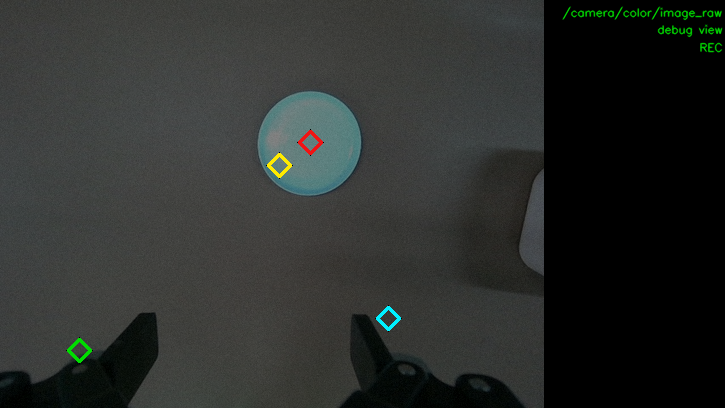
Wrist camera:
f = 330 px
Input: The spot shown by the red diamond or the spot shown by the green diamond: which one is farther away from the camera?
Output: spot shown by the green diamond
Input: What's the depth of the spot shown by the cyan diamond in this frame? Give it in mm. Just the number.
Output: 638
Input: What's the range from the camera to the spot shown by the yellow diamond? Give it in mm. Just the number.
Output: 616
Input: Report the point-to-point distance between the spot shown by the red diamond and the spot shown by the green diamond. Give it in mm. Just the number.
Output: 668
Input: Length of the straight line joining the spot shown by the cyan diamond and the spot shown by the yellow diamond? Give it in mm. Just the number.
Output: 364
